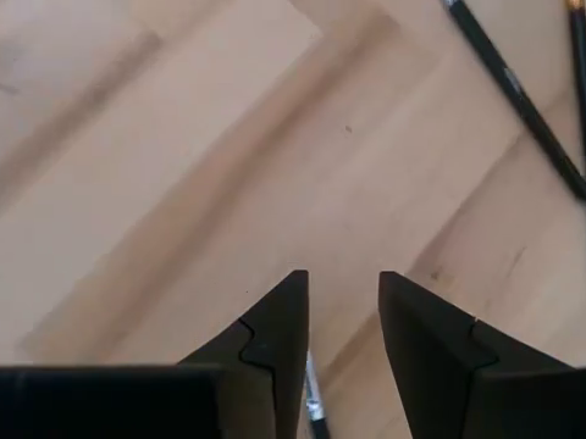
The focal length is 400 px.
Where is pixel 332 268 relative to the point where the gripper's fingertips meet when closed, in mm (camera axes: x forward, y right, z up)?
(50, 1, 0)

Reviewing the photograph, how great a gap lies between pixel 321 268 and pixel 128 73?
11.5 centimetres

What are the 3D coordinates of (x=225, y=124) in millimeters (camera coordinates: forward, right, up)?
(166, -28, 39)

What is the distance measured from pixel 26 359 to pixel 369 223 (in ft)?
0.464

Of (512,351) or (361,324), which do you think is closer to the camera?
(512,351)

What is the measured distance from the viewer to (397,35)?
0.571 ft

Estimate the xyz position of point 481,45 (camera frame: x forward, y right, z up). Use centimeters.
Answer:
(17.1, 8.4, 7.7)

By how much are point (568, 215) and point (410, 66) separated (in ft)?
0.308

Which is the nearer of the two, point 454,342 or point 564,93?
point 454,342

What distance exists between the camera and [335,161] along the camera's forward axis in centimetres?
16.5

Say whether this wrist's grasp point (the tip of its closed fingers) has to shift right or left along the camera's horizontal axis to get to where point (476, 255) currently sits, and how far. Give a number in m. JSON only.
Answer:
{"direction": "right", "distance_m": 0.062}

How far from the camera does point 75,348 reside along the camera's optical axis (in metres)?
0.152

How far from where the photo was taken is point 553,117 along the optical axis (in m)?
0.170

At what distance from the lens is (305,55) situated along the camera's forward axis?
17.2 centimetres

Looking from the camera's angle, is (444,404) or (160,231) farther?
(160,231)

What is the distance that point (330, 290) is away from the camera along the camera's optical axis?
0.157 metres

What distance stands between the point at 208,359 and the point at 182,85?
0.136 m

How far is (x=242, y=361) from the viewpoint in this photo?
6.1 cm

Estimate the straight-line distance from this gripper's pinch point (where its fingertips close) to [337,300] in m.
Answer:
0.049

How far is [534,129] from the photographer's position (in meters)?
0.167

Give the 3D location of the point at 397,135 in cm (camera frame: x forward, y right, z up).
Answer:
(16.7, 4.5, 3.6)

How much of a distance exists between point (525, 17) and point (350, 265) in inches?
5.55

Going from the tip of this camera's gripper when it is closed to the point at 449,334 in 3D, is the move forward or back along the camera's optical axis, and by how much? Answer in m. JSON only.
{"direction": "back", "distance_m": 0.042}

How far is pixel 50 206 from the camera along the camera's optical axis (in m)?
0.160

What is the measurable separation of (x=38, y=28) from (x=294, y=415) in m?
0.185
